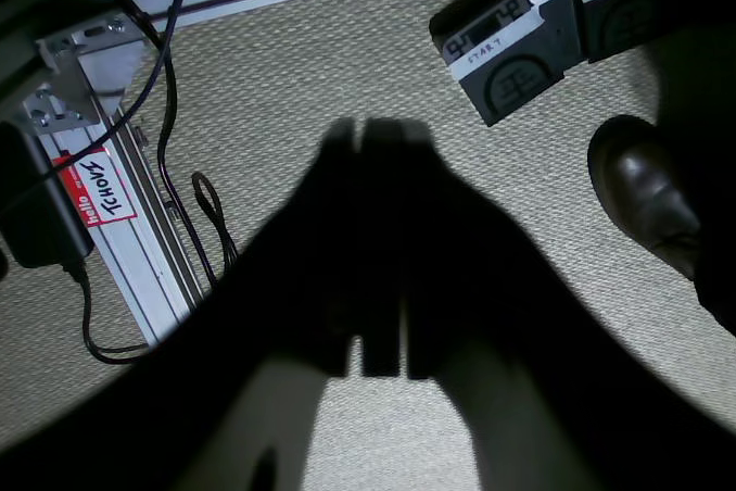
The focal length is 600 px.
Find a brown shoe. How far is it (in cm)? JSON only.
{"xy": [635, 176], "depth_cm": 65.5}
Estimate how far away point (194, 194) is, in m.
0.664
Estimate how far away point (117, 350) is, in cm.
82.9
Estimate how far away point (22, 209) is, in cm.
58.8
